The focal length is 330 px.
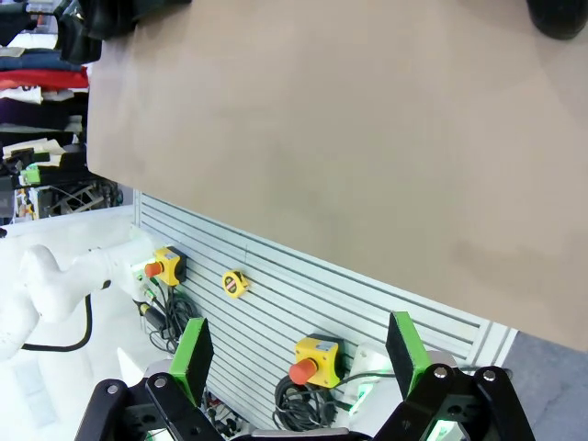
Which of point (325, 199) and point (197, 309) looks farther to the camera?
point (197, 309)

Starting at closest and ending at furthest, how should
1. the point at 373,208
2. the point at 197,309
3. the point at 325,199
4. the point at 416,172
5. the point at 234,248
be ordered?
the point at 416,172, the point at 373,208, the point at 325,199, the point at 234,248, the point at 197,309

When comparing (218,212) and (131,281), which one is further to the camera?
(131,281)

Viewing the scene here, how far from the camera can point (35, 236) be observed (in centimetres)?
150.2

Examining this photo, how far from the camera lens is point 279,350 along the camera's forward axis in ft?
2.278

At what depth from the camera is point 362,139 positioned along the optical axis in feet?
1.166

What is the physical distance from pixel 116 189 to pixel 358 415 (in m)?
3.083

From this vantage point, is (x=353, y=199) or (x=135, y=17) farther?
(x=135, y=17)

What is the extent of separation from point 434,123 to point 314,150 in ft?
0.486

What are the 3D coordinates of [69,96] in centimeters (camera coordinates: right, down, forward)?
(-124.9, -73.6, 147.5)

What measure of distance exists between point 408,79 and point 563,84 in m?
0.163

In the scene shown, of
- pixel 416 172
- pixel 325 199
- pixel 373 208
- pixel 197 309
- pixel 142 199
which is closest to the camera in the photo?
pixel 416 172

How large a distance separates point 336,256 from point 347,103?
0.597 feet

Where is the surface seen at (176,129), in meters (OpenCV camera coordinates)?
(-0.208, -0.177, 0.562)

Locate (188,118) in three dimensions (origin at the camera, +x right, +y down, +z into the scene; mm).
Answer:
(-177, -186, 535)

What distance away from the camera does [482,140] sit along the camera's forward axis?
27.7cm

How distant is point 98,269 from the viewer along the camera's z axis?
795mm

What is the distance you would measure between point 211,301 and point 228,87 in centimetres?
54.0

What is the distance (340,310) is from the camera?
1.889 ft

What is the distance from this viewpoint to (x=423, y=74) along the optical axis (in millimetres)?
299

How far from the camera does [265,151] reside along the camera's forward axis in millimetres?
444

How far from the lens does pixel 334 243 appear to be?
402 mm

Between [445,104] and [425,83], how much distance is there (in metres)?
0.030
